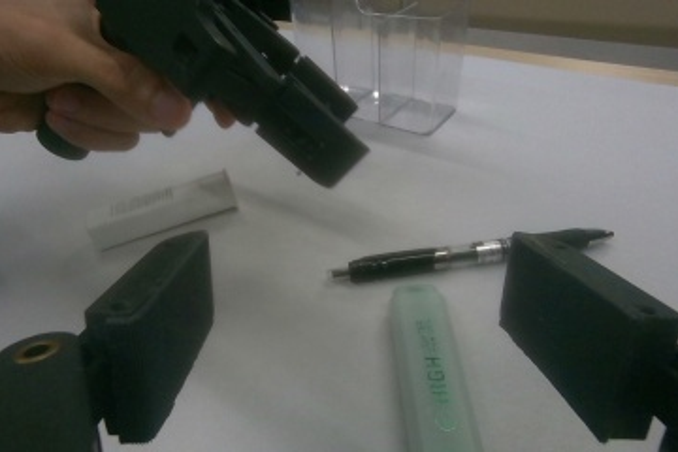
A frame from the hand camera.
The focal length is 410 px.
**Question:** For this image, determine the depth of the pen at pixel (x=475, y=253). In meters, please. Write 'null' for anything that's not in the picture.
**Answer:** around 0.214 meters

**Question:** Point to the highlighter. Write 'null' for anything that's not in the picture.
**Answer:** (x=430, y=371)

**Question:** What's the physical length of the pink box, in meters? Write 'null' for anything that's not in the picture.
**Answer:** null

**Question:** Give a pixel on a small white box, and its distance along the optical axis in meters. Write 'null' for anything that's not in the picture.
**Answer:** (x=161, y=206), 0.246 meters

